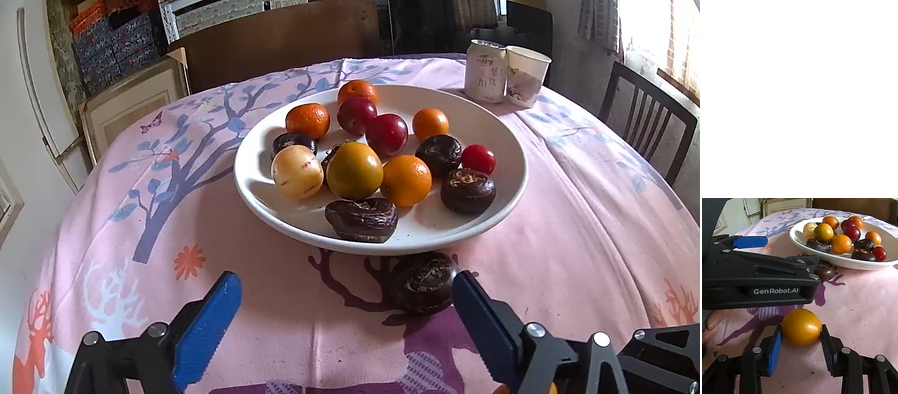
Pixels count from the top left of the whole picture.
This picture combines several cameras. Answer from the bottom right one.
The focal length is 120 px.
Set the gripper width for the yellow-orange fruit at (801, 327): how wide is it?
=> 37 millimeters
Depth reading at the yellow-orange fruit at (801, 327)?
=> 102 millimeters
